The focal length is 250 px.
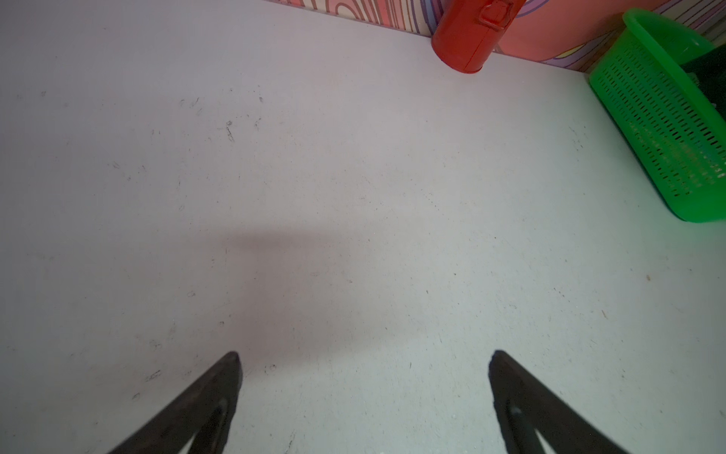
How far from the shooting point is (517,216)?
0.978ft

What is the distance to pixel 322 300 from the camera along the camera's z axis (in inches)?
7.93

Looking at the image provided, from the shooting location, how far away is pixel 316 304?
0.199 m

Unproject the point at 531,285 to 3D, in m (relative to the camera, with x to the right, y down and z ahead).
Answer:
(0.172, 0.061, 0.263)

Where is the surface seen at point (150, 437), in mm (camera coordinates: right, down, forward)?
(-50, 47, 59)

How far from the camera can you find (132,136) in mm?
211

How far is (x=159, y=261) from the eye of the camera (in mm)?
181

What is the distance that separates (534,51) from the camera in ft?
1.619

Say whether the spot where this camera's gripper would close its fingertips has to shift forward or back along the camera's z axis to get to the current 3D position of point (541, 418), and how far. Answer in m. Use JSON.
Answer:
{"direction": "back", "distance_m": 0.027}

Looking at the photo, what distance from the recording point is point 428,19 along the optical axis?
418 mm

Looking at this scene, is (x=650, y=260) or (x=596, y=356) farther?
(x=650, y=260)

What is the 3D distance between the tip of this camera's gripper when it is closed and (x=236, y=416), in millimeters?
121

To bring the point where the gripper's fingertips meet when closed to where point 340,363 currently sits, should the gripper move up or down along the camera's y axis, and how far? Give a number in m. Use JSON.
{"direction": "down", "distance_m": 0.046}

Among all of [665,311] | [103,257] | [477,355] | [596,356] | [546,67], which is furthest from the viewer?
[546,67]

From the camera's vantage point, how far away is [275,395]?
0.169 meters

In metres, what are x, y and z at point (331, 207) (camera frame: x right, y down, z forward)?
(-0.030, -0.014, 0.236)

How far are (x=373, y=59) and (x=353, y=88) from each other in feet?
0.220

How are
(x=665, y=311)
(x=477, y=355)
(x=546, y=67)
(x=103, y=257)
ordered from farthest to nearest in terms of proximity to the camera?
(x=546, y=67), (x=665, y=311), (x=477, y=355), (x=103, y=257)

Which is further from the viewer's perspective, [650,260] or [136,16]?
[650,260]

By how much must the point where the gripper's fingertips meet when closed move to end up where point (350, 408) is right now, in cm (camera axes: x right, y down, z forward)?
(-0.9, 7.0, 8.4)

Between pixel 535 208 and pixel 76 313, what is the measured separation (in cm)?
42.3

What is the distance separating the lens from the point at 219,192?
213mm

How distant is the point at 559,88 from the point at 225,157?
54.8cm

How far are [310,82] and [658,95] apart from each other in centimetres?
52.4

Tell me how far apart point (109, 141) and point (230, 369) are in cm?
22.6

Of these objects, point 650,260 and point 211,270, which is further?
point 650,260

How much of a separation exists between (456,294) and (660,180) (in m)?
0.424
